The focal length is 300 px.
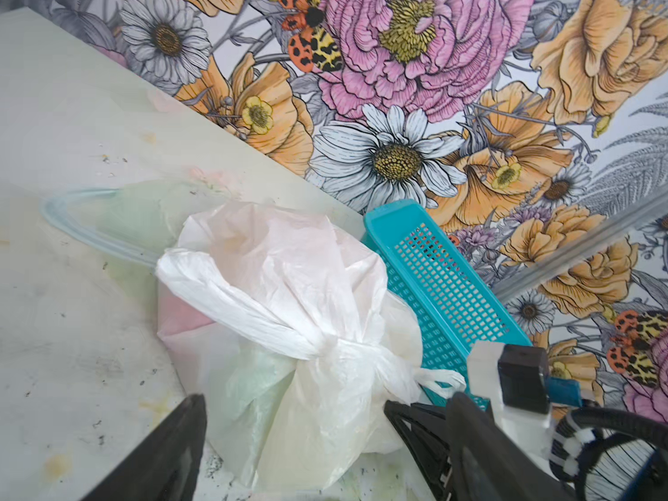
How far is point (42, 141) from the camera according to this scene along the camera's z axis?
11.85 inches

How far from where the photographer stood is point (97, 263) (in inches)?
10.70

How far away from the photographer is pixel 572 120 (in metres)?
0.59

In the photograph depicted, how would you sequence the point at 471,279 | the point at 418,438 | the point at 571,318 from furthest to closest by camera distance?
the point at 571,318, the point at 471,279, the point at 418,438

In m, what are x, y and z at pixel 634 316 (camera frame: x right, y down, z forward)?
(0.676, 0.137, 0.698)

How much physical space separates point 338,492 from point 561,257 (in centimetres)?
84.6

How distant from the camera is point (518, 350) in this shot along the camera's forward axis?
0.21 meters

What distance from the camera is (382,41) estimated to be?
0.48 metres

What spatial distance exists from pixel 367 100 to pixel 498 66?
0.23m

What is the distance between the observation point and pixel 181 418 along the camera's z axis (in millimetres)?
79

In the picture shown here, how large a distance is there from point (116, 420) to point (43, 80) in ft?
1.24

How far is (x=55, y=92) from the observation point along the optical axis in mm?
343

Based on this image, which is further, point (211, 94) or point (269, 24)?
point (211, 94)

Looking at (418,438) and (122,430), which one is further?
(418,438)

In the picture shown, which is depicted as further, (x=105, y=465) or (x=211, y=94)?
(x=211, y=94)

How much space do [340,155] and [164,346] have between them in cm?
45.7

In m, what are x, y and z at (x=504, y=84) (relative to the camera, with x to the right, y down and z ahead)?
(0.305, -0.278, 0.536)

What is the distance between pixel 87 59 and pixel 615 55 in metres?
0.84

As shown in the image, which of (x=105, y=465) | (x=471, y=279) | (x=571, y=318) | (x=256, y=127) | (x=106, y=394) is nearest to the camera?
(x=105, y=465)

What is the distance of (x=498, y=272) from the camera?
0.90 m

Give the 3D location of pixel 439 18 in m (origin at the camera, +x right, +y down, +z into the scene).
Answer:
(0.164, -0.338, 0.462)

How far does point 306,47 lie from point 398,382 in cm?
47.4

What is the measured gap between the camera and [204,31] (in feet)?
1.48
